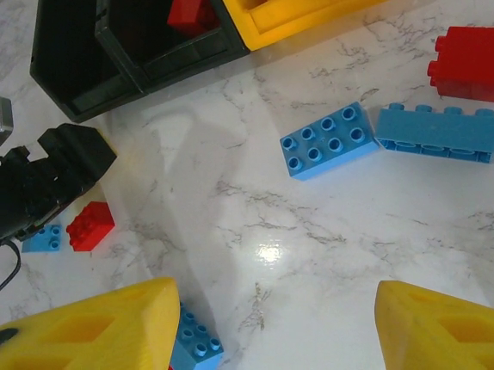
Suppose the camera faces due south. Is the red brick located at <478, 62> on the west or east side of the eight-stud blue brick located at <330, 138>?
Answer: west
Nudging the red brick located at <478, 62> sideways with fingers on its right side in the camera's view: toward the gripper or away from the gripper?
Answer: toward the gripper
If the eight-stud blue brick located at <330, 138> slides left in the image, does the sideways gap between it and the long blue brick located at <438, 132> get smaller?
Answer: no
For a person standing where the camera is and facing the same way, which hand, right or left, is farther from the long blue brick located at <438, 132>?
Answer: left
